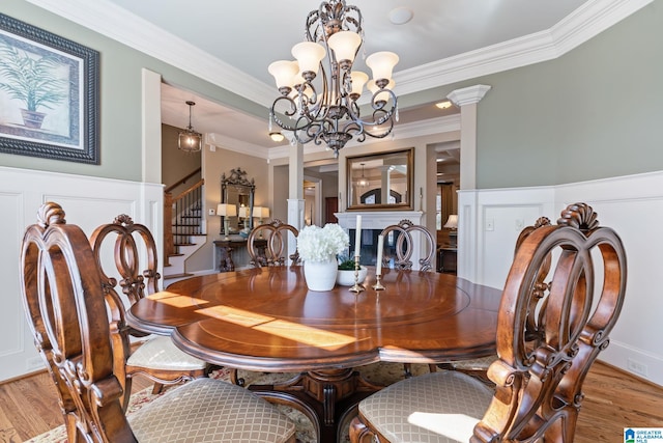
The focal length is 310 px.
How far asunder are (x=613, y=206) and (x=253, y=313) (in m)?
2.61

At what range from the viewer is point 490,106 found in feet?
9.71

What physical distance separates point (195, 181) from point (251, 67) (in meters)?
4.20

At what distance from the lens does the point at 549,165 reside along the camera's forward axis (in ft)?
8.82

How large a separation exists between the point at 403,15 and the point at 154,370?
9.10 feet

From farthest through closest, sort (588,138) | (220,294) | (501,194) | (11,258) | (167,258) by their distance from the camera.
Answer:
(167,258) > (501,194) > (588,138) > (11,258) > (220,294)

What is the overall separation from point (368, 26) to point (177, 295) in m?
2.44

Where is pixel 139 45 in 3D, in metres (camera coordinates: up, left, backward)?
(1.45, 1.58, -2.52)

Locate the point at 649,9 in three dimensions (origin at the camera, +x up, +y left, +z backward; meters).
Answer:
(1.39, -2.09, -2.02)

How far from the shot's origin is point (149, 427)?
85cm

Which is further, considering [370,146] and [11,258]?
[370,146]

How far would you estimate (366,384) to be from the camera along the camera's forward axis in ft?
5.38

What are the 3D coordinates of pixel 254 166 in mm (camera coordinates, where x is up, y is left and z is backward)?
(1198, 1684, -6684)

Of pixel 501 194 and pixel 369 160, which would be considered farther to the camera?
pixel 369 160

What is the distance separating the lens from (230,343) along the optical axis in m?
0.83

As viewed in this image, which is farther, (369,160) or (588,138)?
(369,160)

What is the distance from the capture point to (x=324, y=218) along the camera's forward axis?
9.52m

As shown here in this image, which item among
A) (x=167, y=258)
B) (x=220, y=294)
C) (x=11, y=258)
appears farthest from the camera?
(x=167, y=258)

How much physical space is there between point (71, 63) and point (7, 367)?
6.73 ft

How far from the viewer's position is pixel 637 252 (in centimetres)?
211

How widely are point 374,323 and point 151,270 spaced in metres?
1.26

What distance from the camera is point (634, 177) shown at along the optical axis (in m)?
2.07

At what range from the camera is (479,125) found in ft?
9.90
